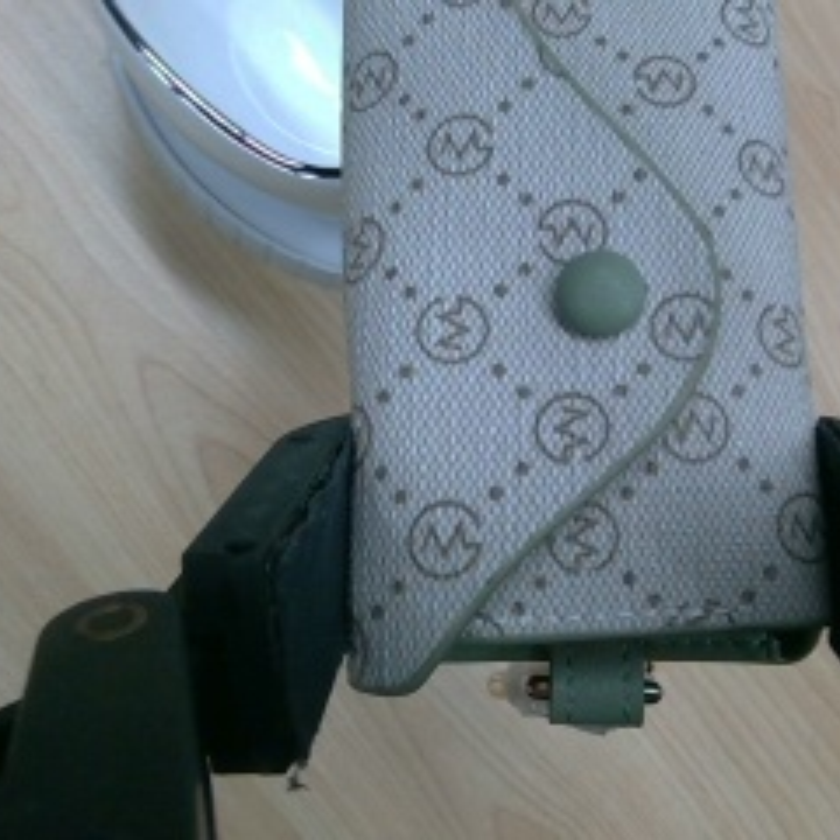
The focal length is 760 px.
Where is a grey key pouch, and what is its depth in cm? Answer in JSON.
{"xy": [575, 330], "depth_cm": 8.1}
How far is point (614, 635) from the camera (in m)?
0.081
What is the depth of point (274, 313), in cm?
23.2
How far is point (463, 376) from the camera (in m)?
0.081
